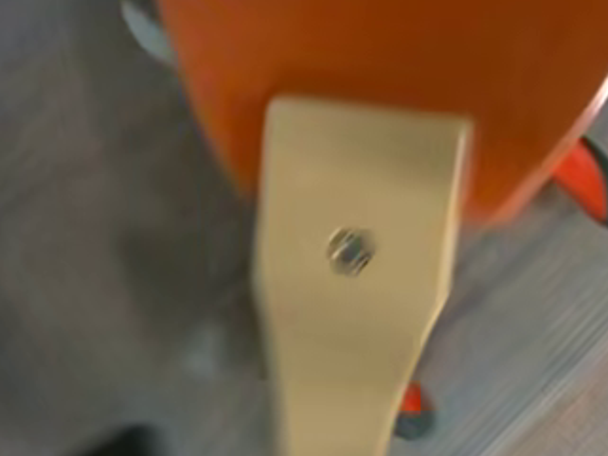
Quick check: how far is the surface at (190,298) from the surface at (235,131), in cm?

About 5.5 cm.

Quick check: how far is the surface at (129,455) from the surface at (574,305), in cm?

About 10.7 cm.

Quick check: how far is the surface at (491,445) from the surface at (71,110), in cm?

About 12.7 cm.

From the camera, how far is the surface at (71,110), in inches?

About 5.5 in.

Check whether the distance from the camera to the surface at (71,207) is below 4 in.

No.

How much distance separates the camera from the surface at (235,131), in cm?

About 10.5 cm.

